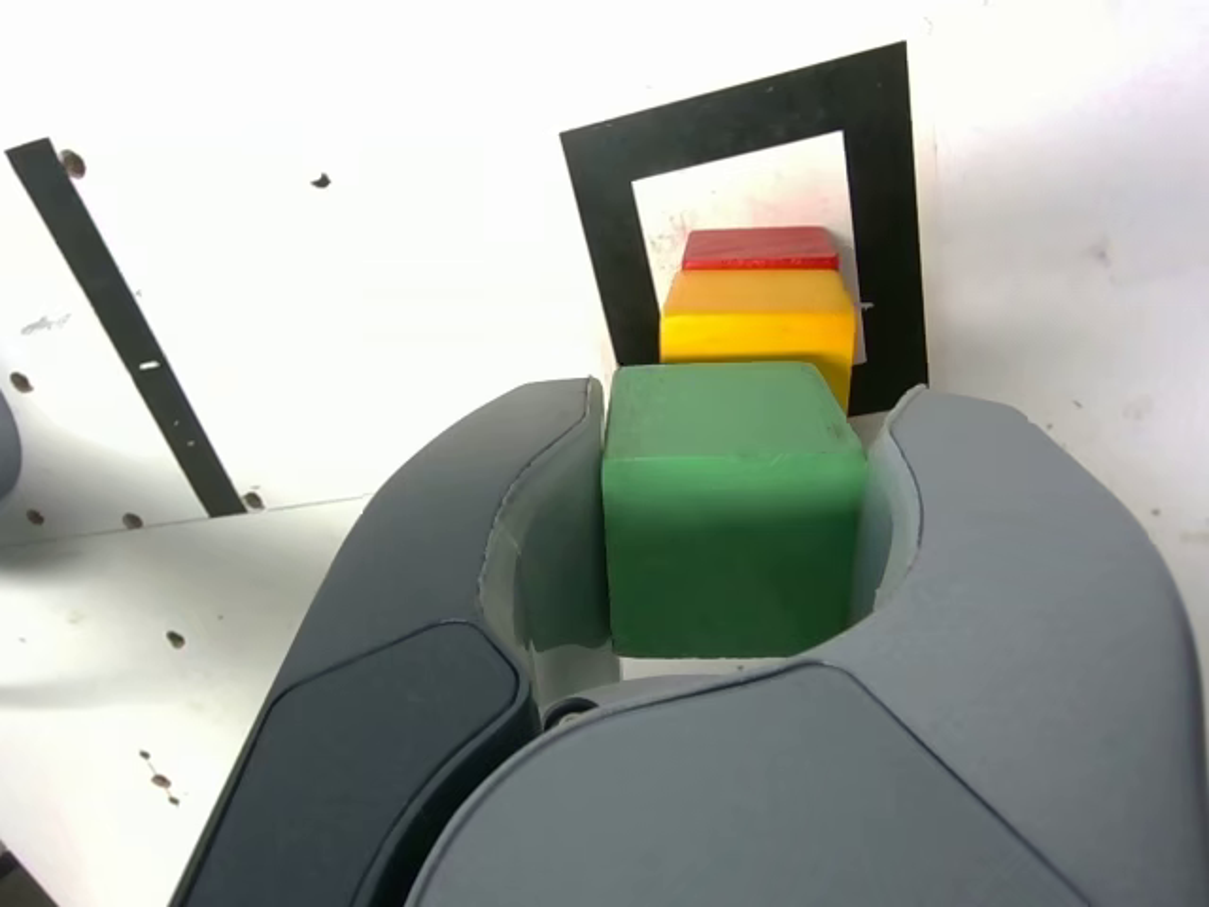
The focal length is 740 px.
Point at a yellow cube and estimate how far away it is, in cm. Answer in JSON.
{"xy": [724, 316], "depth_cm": 15.3}
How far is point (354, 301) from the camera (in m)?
0.256
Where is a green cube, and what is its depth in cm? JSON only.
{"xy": [732, 480], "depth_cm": 10.5}
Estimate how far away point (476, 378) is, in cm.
26.2
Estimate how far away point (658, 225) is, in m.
0.227
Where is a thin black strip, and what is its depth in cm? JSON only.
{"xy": [44, 178], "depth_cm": 25.4}
